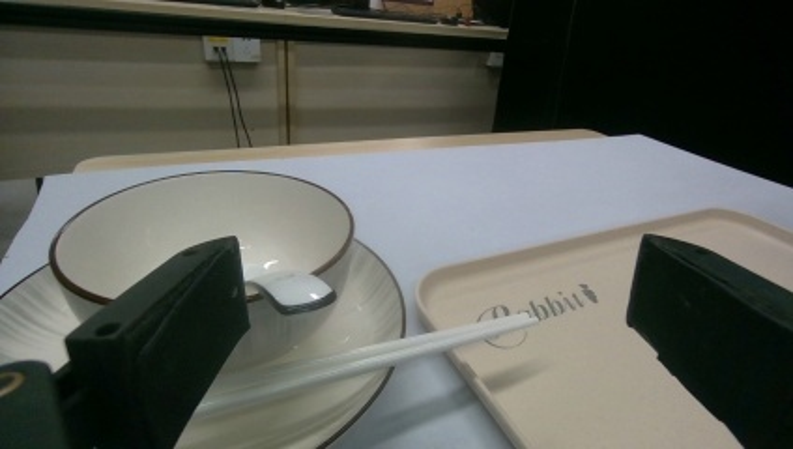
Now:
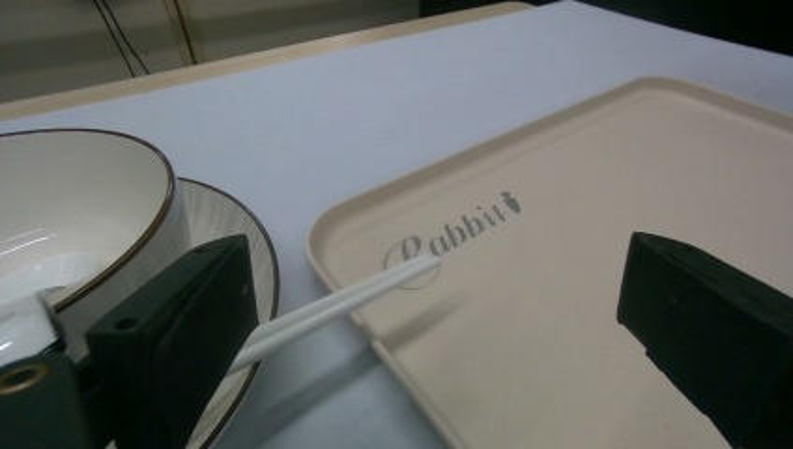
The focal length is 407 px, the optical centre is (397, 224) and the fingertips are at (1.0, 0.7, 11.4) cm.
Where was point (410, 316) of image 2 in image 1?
[501, 368]
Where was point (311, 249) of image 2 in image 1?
[420, 297]
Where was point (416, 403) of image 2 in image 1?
[510, 438]
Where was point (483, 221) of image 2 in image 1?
[564, 305]
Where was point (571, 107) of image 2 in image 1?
[644, 223]
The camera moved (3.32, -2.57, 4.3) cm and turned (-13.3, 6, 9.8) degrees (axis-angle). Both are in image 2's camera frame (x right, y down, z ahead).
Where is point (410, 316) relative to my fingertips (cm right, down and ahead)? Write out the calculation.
In image 1: (501, 368)
Lens distortion: small
Corrected for the turn = (501, 368) rotated by (13.3, -6, -9.8) degrees = (466, 252)
Shift in y = 252 - 316 = -64 px
Pixels from centre = 252 - 224 = 28 px
Depth = (focal length * move down - pixels from centre * move ahead) / shift = (407 * (-2.57) - 28 * 4.3) / (-64) = (-1045.99 - 120.4) / (-64) = -1166.39 / (-64) = 18.2 cm
Right of the camera = (x - centre x) * depth / focal length = (410 - 397) * 18.2 / 407 = 0.6 cm
Down from the camera = (y - centre y) * depth / focal length = (316 - 224) * 18.2 / 407 = 4.1 cm
From the fingertips = (right, down, depth) - fingertips = (0.6, 4.1, 18.2) - (1.0, 0.7, 11.4) = (-0.4, 3.4, 6.8) cm
If I closed now, would that point be between the fingertips? no
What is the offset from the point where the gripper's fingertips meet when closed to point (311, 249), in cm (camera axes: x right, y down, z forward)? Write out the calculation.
In image 1: (420, 297)
Lens distortion: small
Corrected for the turn = (420, 297) rotated by (13.3, -6, -9.8) degrees = (381, 201)
Shift in x = 381 - 311 = 70 px
Pixels from centre = 381 - 397 = -16 px
Depth = (focal length * move right - pixels from centre * move ahead) / shift = (407 * 3.32 - (-16) * 4.3) / 70 = (1351.24 - (-68.8)) / 70 = 1420.04 / 70 = 20.3 cm
Right of the camera = (x - centre x) * depth / focal length = (311 - 397) * 20.3 / 407 = -4.3 cm
Down from the camera = (y - centre y) * depth / focal length = (249 - 224) * 20.3 / 407 = 1.2 cm
From the fingertips = (right, down, depth) - fingertips = (-4.3, 1.2, 20.3) - (1.0, 0.7, 11.4) = (-5.3, 0.5, 8.9) cm
If I closed now, would that point be between the fingertips? no
